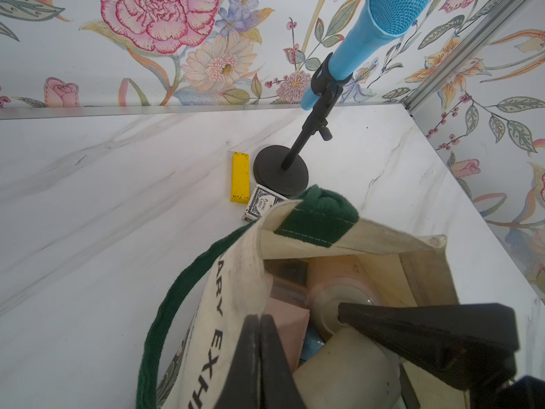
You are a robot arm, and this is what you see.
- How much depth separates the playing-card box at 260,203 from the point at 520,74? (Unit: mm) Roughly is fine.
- Approx. 184 millimeters
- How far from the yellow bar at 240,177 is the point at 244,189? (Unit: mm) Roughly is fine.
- Approx. 24 millimeters
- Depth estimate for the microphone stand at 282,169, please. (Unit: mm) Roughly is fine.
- Approx. 428 millimeters
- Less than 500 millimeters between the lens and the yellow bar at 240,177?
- Yes
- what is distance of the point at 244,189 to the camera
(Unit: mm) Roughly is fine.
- Approx. 387 millimeters
